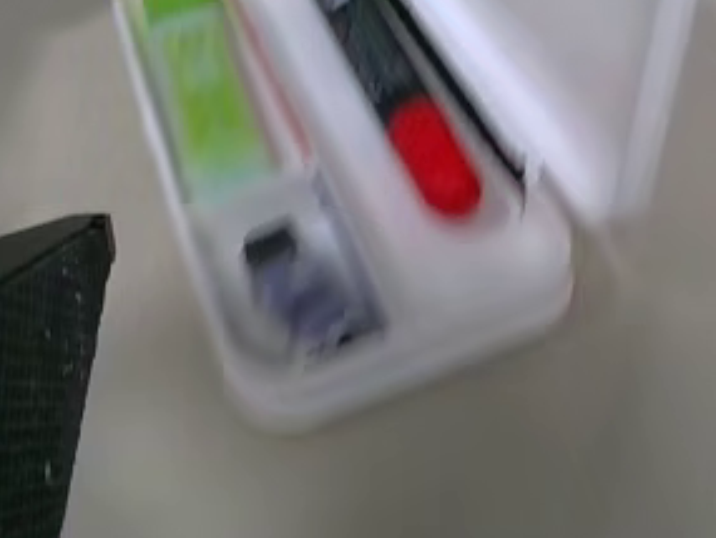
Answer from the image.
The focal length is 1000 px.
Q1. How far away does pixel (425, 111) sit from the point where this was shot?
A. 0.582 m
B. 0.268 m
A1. B

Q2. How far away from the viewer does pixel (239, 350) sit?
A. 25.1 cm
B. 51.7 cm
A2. A

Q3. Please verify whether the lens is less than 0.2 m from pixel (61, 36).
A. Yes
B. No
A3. B

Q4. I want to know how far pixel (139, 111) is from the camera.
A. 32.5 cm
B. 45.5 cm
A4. A

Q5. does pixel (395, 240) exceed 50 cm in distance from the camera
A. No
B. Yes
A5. A

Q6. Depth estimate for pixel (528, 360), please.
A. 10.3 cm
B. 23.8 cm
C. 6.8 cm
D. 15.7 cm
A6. B

